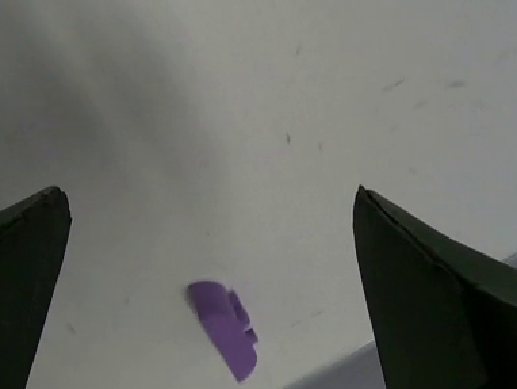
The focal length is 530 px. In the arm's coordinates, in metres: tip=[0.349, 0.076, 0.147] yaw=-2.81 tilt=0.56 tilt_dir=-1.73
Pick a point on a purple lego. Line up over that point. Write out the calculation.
Purple lego: pixel (221, 311)
Where the gripper would land: (143, 67)
Offset right in the image ≈ 0.038 m
Offset up in the image ≈ -0.156 m
Image right, in the arm's axes = (cos(yaw), sin(yaw)) = (cos(-2.81), sin(-2.81)) = (-0.946, -0.326)
Image up, in the arm's axes = (-sin(yaw), cos(yaw)) = (0.326, -0.946)
Move = offset right * image right + offset up * image up = 0.038 * (-0.946, -0.326) + (-0.156) * (0.326, -0.946) = (-0.087, 0.135) m
Goal = tip + move = (0.349, 0.076) + (-0.087, 0.135) = (0.262, 0.211) m
Distance to move = sqrt((-0.087)^2 + 0.135^2) = 0.161 m
Lined up to begin with (within 0.02 m)? 0.161 >= 0.02, so no
